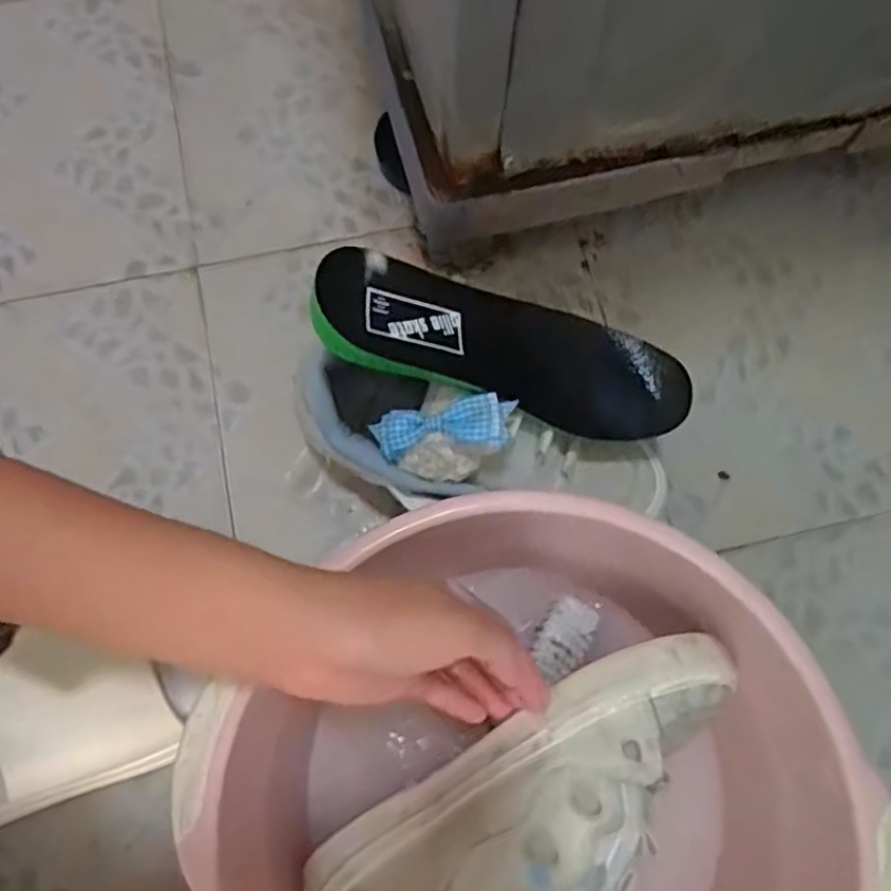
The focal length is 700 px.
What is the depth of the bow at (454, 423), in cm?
38.7
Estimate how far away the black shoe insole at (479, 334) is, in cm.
40.0
